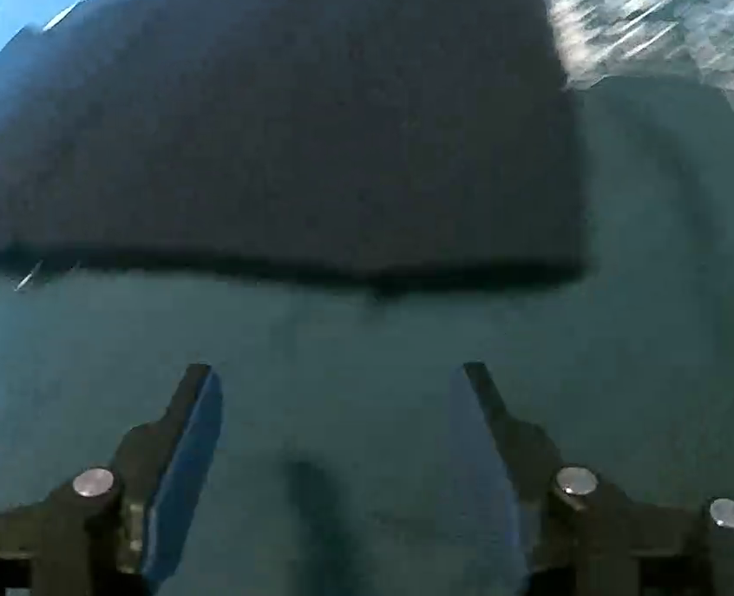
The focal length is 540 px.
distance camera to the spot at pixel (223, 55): 240 millimetres
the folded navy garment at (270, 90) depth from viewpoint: 218 millimetres
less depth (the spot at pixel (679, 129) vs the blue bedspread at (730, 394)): the blue bedspread at (730, 394)
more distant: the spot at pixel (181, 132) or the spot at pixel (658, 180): the spot at pixel (181, 132)
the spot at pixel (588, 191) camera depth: 164 millimetres
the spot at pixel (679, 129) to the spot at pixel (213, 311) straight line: 183 millimetres
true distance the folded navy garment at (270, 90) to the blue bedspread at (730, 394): 208 millimetres
